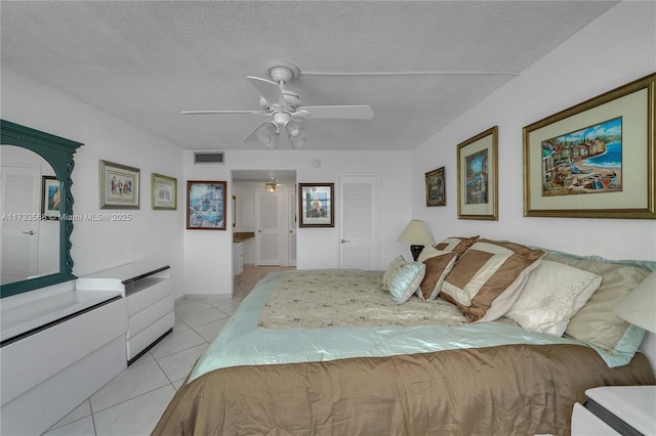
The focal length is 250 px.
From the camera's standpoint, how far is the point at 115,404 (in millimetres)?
1812

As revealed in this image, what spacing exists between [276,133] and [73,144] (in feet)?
6.13

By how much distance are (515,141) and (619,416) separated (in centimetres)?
177

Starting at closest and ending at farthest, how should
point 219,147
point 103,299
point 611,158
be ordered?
point 611,158 < point 103,299 < point 219,147

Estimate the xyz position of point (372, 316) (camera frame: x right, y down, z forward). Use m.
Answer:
(0.28, 0.63, 1.57)

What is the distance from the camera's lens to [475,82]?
1.98 metres

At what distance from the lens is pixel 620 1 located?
126 centimetres

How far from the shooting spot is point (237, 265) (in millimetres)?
5426

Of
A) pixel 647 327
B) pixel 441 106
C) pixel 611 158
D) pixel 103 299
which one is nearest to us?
pixel 647 327

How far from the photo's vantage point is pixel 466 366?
1112mm

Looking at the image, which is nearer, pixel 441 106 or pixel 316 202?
pixel 441 106

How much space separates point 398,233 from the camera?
4148 mm

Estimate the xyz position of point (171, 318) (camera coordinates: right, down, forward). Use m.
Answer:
(-1.80, 1.16, 2.85)

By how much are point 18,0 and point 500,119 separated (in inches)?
124

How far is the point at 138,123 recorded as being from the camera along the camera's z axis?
2881 mm

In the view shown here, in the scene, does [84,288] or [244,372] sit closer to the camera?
[244,372]

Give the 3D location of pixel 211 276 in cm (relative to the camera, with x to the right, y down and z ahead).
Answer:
(-192, 97, 406)

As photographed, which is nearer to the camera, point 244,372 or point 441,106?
point 244,372

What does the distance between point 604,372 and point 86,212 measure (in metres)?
3.88

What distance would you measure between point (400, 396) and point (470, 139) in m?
2.36

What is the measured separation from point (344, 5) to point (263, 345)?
5.74 feet

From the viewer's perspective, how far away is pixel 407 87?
2037mm

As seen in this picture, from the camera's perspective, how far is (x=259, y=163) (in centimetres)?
405
